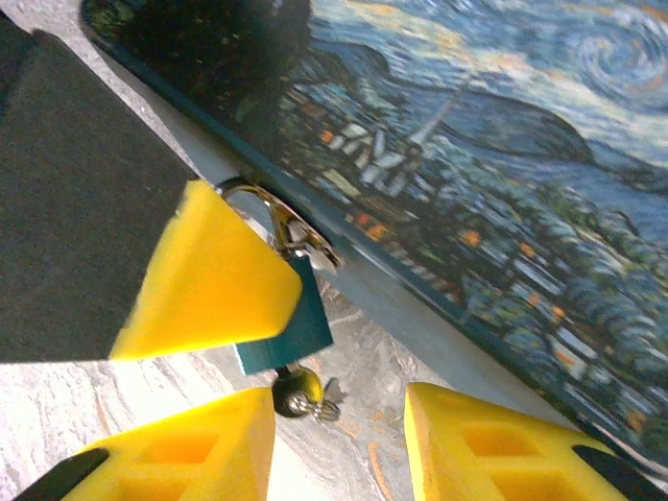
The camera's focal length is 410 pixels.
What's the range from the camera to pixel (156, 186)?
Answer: 6.5 cm, roughly.
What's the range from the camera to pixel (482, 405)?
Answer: 7.8 cm, roughly.
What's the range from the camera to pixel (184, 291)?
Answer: 7.1 cm, roughly.
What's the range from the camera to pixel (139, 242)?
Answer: 6.5 cm, roughly.
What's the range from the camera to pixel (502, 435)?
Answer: 7.2 cm, roughly.
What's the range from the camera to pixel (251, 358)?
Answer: 9.7 cm, roughly.
